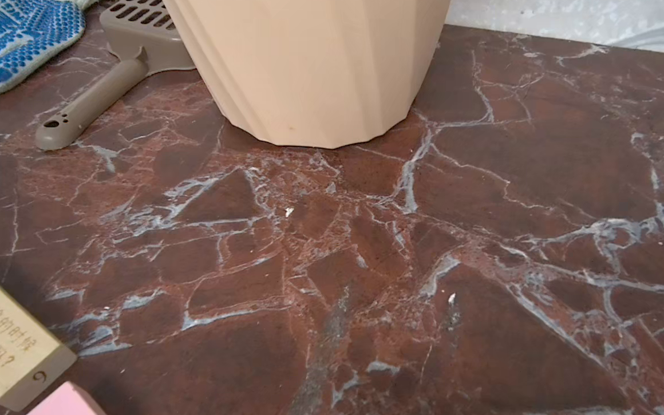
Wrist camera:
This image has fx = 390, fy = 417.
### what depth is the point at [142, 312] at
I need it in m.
~0.196 m

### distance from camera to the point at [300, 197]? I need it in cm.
~23.6 cm

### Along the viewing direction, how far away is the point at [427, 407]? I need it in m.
~0.159 m

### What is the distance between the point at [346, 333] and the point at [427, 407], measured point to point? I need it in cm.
~4.7 cm

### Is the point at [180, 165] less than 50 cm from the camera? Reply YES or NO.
YES

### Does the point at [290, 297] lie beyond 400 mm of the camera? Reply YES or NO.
NO

